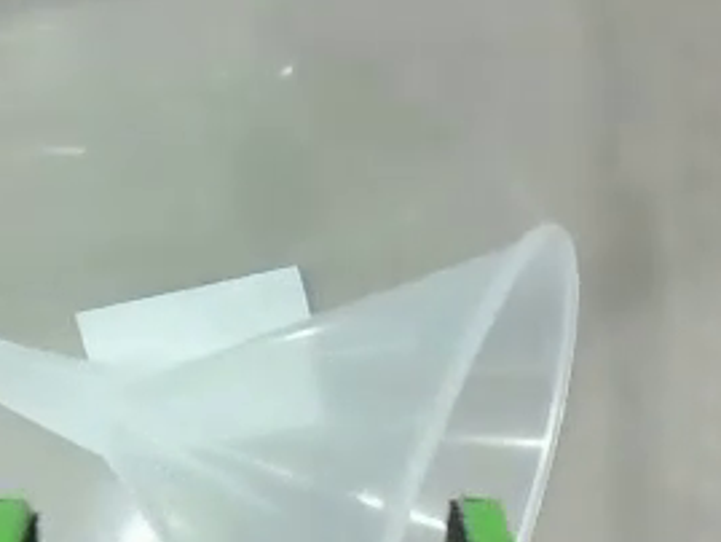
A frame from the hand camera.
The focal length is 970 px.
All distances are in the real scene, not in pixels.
- Measure how far point [178, 414] and point [475, 1] are from each other.
- Approx. 4.1 inches
- Measure how far point [285, 350] and point [448, 170] are from each other.
- Approx. 1.9 inches
- Measure how far point [368, 140] and point [671, 221] are from each other.
- Approx. 2.5 inches
- Looking at this photo, what's the depth of point [475, 1]?
- Approx. 7.1 inches
- How far back from the lens is point [368, 140]?
- Approx. 7.5 inches
- does point [593, 36] sit further than 14 inches away from the lens
- No
- Let me know whether point [285, 350] is farther from the camera than 4.8 inches.
- Yes
- Guess how far point [448, 170] is from the lens.
- Approx. 7.5 inches
